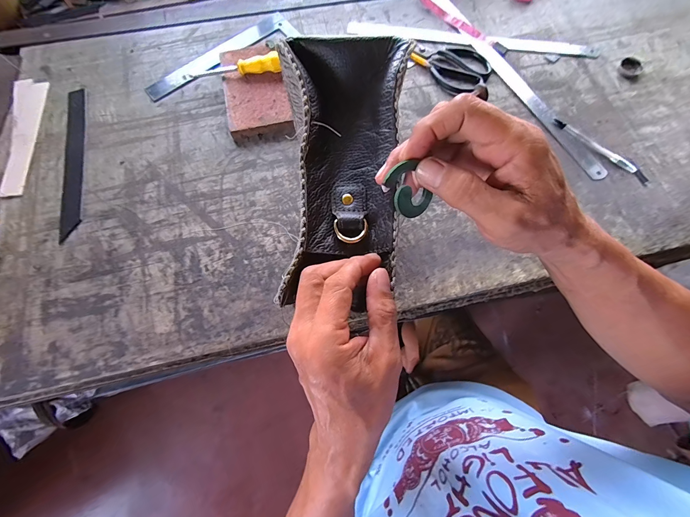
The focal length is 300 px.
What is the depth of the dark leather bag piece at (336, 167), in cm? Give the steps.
Endpoints: (297, 36), (293, 302)
Real span: about 20.2 cm
Span in the image = sqrt((297 - 293)^2 + (302 - 36)^2) = 266 px
Depth = focal length * real span / span in the image = 300 * 20.2 / 266 = 22.8 cm
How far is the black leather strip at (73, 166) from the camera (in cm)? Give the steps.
Endpoints: (75, 90), (68, 237)
Real span: about 25.4 cm
Span in the image = sqrt((75 - 68)^2 + (237 - 90)^2) = 147 px
Depth = focal length * real span / span in the image = 300 * 25.4 / 147 = 51.8 cm
